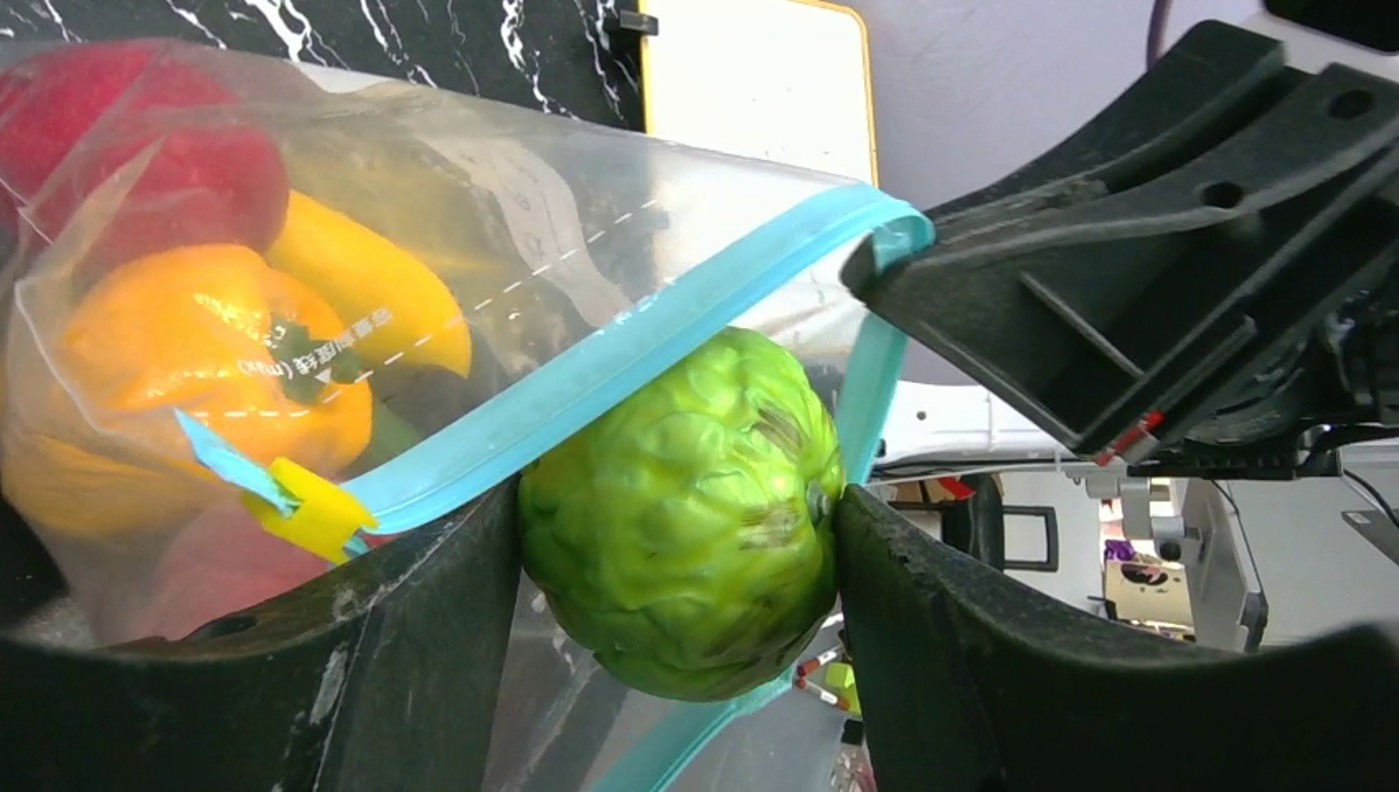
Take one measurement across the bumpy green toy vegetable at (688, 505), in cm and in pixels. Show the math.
Real size ≈ 5.5 cm
Edge pixels: (617, 405), (796, 658)
Size in the image = √((796 - 617)² + (658 - 405)²) = 310 px
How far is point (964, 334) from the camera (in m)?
0.159
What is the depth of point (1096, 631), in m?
0.070
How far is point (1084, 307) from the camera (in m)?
0.169
